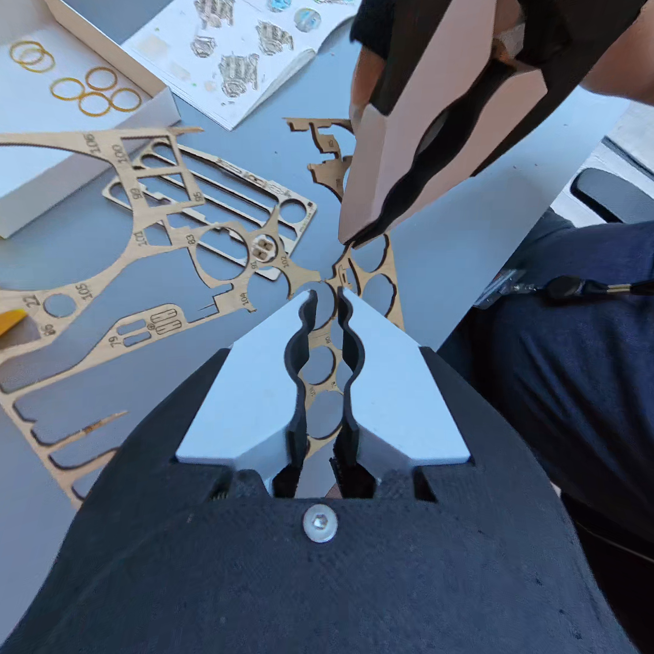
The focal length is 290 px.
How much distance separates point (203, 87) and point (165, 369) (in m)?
0.28

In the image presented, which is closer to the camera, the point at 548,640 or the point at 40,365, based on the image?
the point at 548,640

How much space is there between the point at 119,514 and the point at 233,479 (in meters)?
0.02

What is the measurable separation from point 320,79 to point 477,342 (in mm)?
369

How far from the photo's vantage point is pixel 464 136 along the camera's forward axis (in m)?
0.12

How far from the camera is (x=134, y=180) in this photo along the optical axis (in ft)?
0.34

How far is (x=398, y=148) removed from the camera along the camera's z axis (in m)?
0.12

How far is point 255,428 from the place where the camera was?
0.07 metres

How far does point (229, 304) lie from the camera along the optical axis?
0.425 ft

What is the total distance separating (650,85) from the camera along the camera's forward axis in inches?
9.41

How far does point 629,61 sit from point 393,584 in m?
0.39

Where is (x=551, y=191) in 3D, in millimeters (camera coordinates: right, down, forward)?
(262, -160, 337)

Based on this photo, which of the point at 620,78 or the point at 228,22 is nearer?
the point at 620,78

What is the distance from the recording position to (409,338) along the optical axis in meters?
0.10

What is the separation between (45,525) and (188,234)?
8.94 inches

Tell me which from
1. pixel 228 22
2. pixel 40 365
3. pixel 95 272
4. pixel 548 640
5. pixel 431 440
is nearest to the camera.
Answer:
pixel 548 640

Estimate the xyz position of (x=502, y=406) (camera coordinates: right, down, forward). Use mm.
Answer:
(207, 93, 349)

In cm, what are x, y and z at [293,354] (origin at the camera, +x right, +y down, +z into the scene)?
(-1.1, 0.9, 9.8)

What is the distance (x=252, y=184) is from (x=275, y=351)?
0.780ft

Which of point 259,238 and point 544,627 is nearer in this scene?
point 544,627

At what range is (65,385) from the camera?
8.63 inches

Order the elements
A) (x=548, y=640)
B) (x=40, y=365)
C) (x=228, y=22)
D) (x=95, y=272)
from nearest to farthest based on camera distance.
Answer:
1. (x=548, y=640)
2. (x=40, y=365)
3. (x=95, y=272)
4. (x=228, y=22)

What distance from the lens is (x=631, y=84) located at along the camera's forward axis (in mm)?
244
